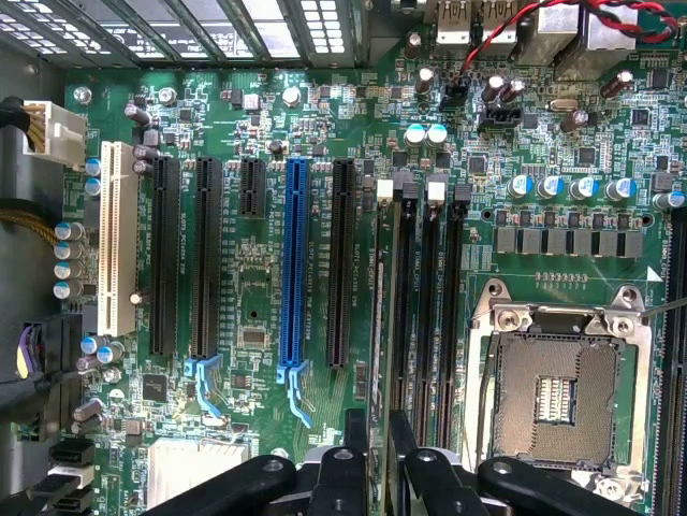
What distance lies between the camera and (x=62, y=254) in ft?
0.633

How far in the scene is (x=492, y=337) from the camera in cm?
18.5

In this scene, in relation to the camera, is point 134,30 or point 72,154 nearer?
point 134,30

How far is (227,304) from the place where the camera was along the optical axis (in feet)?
0.645

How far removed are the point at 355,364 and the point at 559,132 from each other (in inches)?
5.34

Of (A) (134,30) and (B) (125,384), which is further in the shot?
(B) (125,384)

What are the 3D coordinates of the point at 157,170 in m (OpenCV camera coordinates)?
(-0.082, -0.041, 0.187)

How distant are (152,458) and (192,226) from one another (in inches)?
4.26

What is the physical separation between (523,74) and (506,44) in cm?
1.9

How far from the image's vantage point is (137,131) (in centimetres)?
19.7

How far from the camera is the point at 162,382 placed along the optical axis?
200 millimetres

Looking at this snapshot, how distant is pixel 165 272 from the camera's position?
19.2 cm

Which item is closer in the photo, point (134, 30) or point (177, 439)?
point (134, 30)

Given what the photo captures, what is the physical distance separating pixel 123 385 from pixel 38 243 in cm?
7.7

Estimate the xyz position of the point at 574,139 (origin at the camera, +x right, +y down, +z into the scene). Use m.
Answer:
(0.100, -0.053, 0.181)

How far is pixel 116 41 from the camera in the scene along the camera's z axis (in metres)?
0.174

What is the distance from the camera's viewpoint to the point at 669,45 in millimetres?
176

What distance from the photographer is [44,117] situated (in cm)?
17.5

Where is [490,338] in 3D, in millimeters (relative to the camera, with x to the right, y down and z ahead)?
(65, 33, 185)

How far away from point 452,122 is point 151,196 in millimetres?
142

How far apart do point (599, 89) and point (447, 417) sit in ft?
0.513
